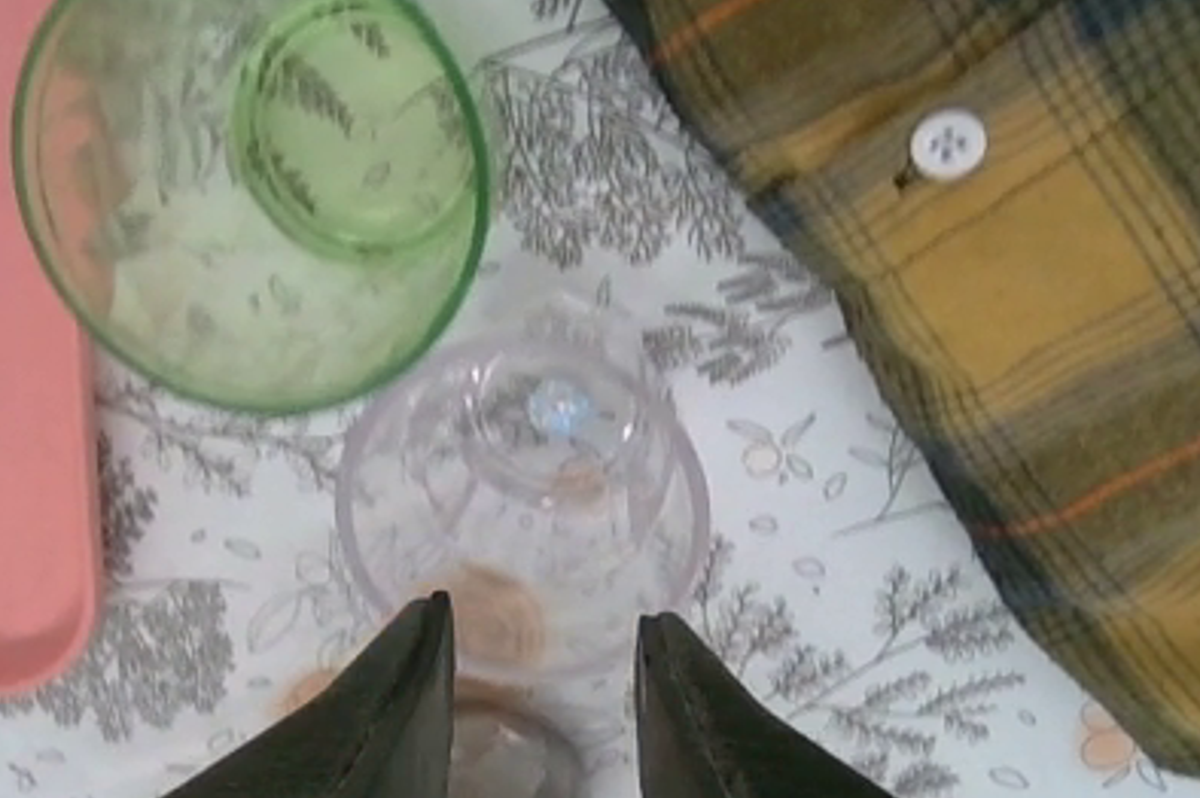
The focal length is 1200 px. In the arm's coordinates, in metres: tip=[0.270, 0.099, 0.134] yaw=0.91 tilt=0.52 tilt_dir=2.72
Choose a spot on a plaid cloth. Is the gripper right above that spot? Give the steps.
Plaid cloth: at (1198, 348)
Going straight down, the gripper lands at: (624, 367)
Error right in the picture ≈ 0.107 m
Error up in the picture ≈ 0.017 m
Picture right, in the arm's axes = (cos(yaw), sin(yaw)) = (cos(0.91), sin(0.91)) = (0.614, 0.790)
Picture up, in the arm's axes = (-sin(yaw), cos(yaw)) = (-0.790, 0.614)
Move = error right × picture right + error up × picture up = 0.107 × (0.614, 0.790) + 0.017 × (-0.790, 0.614) = (0.052, 0.095) m
Target = tip + move = (0.270, 0.099) + (0.052, 0.095) = (0.322, 0.194) m
Length of the move = √(0.052² + 0.095²) = 0.108 m
Lined up (within 0.02 m)? 0.108 ≥ 0.02, so no
